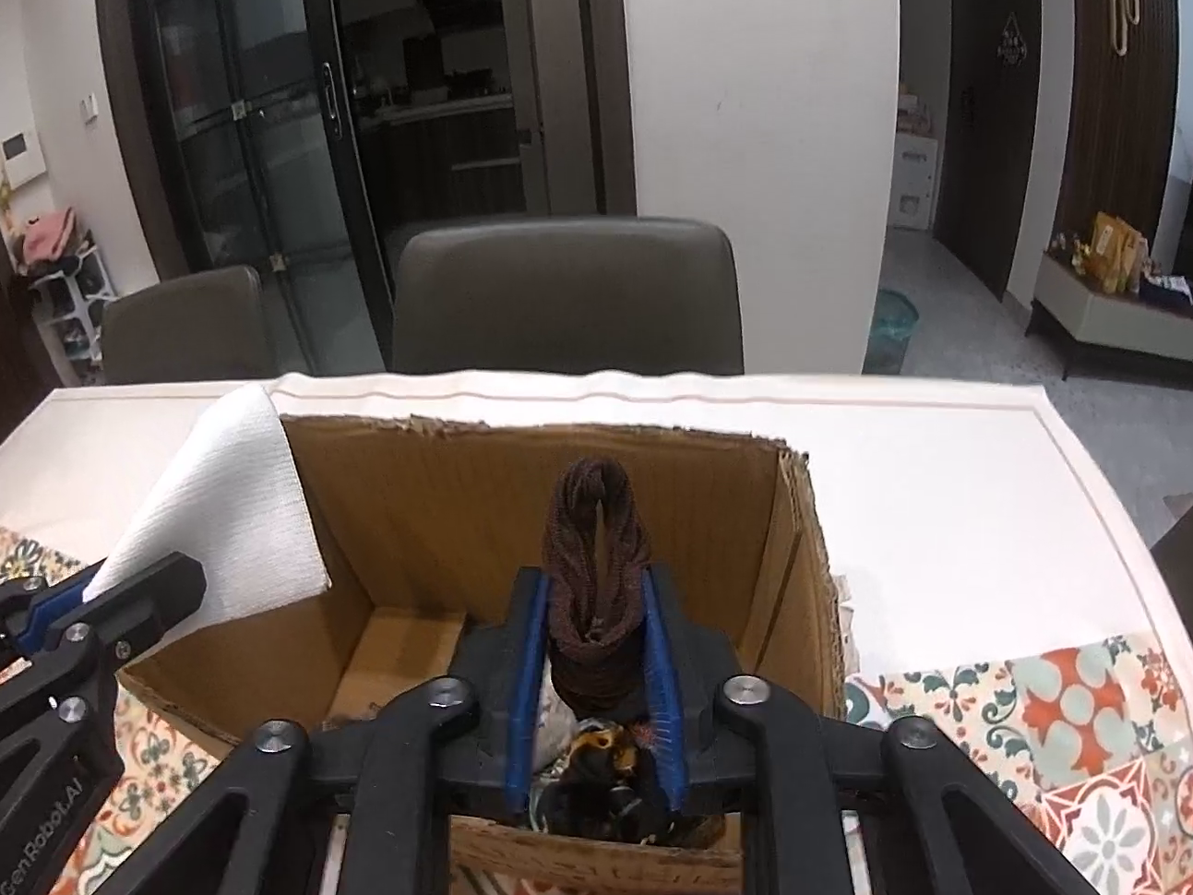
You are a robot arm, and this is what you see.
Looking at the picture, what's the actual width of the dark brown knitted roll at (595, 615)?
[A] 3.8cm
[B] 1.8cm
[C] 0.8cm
[B] 1.8cm
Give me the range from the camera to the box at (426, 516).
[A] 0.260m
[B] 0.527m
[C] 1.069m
[A] 0.260m
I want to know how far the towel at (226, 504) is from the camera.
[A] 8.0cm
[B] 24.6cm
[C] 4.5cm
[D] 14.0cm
[D] 14.0cm
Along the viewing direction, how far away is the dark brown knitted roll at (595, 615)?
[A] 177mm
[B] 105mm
[B] 105mm
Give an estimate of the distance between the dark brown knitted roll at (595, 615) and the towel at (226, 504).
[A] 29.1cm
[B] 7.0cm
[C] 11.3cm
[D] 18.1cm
[C] 11.3cm
